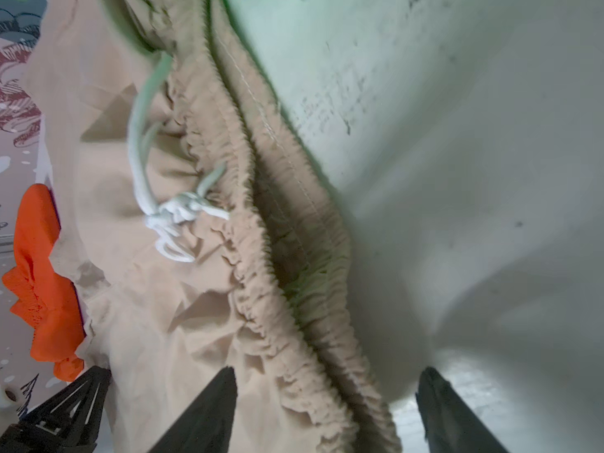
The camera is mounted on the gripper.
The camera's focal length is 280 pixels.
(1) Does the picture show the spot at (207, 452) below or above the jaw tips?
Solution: below
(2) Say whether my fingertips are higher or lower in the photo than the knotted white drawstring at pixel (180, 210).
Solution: lower
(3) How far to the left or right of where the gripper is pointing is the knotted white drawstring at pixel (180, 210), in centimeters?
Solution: 8.2 centimeters to the left
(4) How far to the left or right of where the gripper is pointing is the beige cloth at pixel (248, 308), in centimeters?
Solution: 3.7 centimeters to the left
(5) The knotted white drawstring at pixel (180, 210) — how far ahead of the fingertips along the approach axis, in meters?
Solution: approximately 0.083 meters
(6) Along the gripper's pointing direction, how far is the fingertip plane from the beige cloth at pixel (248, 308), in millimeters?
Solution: approximately 43 millimeters
